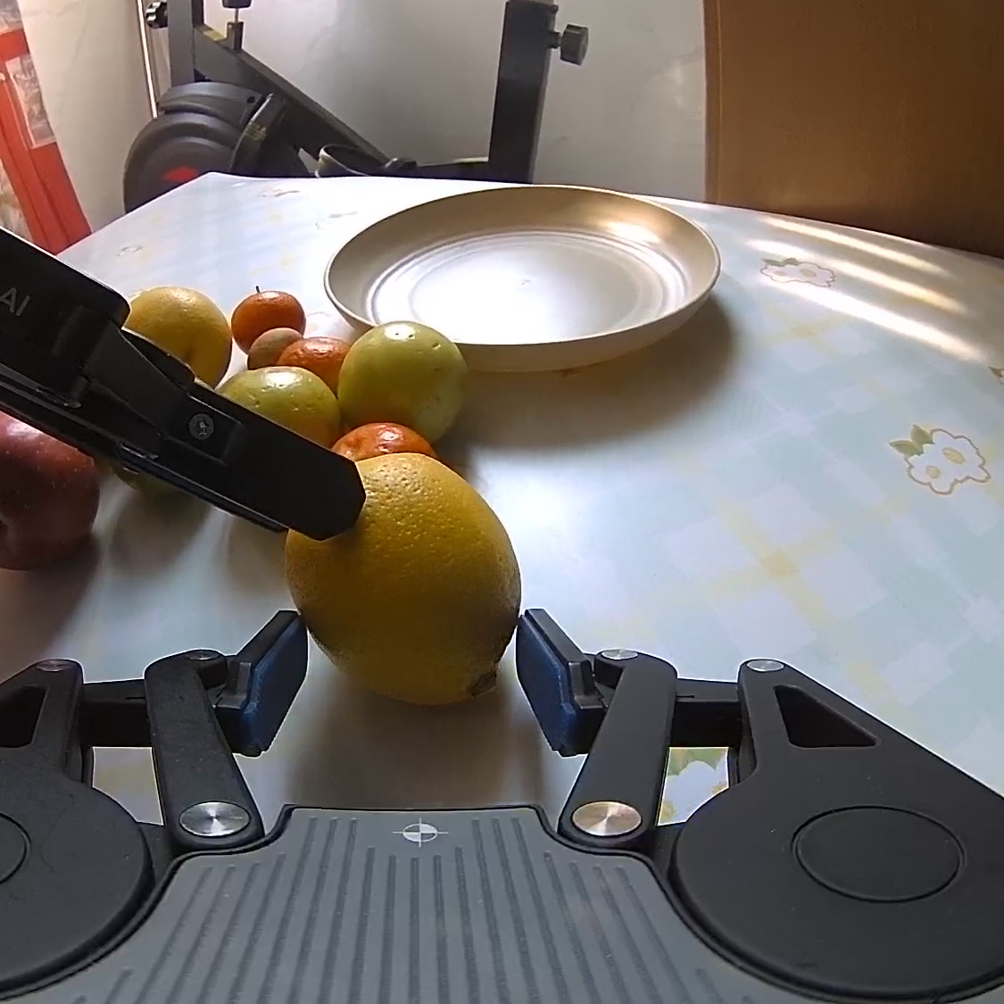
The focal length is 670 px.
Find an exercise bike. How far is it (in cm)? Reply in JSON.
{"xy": [227, 115], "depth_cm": 93.8}
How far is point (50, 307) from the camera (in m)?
0.09
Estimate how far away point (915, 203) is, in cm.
36.5
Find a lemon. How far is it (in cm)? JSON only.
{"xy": [410, 599], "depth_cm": 12.1}
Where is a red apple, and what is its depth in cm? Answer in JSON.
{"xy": [19, 498], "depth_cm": 19.8}
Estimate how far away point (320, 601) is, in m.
0.13
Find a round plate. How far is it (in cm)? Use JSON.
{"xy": [534, 277], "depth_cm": 33.4}
